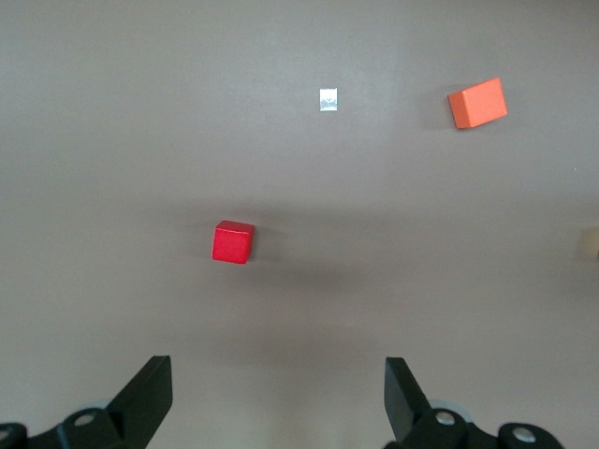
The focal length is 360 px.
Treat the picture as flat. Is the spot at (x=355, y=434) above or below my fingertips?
Below.
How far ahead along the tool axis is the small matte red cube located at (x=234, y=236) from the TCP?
About 0.346 meters.
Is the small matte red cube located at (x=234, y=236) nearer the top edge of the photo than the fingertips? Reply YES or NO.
YES.
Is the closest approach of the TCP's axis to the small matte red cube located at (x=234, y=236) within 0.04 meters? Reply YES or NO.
NO.
